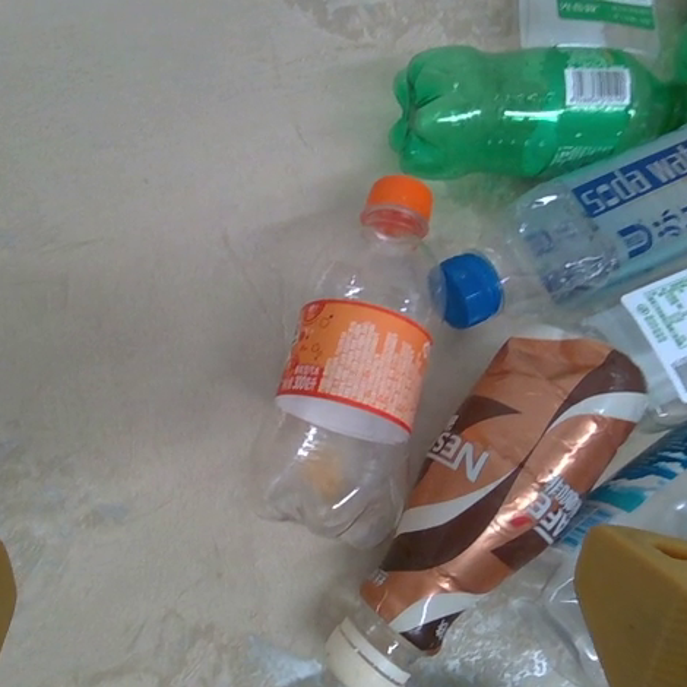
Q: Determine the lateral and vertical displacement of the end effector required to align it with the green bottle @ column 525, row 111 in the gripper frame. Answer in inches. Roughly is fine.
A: right: 4 / up: 2
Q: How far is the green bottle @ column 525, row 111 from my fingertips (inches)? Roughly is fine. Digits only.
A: 10
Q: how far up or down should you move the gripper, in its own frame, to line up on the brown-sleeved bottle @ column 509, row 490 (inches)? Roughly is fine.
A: down: 3
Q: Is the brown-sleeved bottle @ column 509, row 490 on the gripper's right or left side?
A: right
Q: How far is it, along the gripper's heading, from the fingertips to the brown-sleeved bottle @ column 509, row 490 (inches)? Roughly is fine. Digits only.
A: 4
